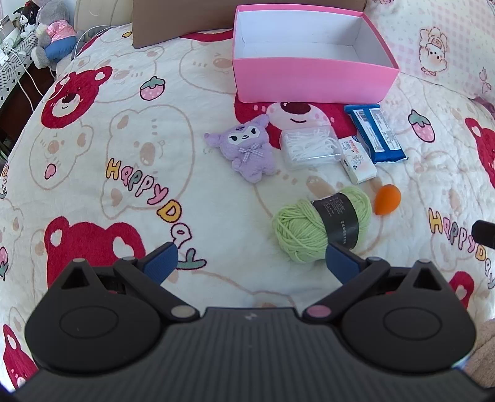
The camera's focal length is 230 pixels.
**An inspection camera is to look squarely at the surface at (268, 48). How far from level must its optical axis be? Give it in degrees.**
83

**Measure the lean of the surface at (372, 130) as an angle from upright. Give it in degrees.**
80

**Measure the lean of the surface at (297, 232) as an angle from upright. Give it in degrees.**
55

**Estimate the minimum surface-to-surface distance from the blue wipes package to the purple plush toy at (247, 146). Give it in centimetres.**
14.2

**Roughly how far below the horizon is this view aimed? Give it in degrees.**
69

